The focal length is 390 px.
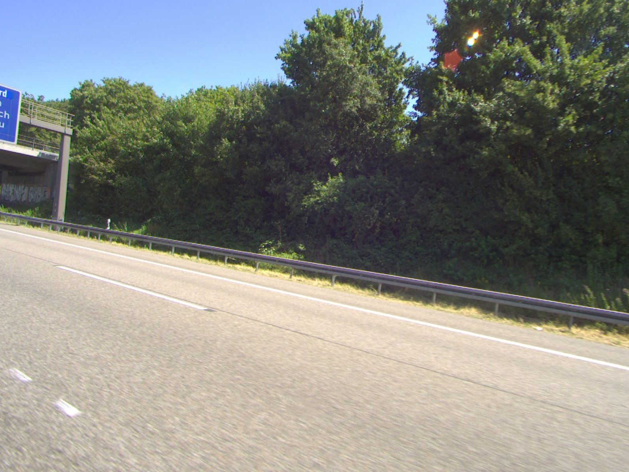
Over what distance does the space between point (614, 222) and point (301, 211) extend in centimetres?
1393

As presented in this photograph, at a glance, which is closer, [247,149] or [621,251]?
[621,251]

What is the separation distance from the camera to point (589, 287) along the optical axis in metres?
13.0

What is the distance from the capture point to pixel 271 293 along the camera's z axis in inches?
437

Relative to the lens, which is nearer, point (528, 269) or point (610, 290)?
point (610, 290)

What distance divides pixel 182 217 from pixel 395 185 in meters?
15.8

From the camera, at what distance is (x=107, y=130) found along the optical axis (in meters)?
34.8

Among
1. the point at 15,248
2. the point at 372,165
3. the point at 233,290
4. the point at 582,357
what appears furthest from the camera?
the point at 372,165

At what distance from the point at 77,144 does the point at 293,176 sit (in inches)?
1206

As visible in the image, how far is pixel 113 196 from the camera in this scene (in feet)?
106

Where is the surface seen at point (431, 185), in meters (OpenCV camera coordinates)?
(5.46, -2.26, 17.84)

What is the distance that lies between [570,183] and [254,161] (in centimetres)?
1615

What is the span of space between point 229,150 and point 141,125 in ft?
52.8

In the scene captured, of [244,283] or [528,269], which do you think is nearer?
[244,283]

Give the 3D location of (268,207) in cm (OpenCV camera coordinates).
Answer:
(-273, -166, 2370)

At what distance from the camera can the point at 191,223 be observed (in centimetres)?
2689

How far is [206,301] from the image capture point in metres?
8.42

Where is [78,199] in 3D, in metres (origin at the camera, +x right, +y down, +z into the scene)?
(-22.08, -3.30, 38.01)

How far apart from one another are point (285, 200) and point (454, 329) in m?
15.2

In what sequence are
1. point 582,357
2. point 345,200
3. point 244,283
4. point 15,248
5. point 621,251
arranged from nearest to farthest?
point 582,357, point 244,283, point 621,251, point 15,248, point 345,200

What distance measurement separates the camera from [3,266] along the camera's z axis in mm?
9881

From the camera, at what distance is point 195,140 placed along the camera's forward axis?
2828 cm

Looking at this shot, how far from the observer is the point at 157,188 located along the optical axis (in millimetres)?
29035
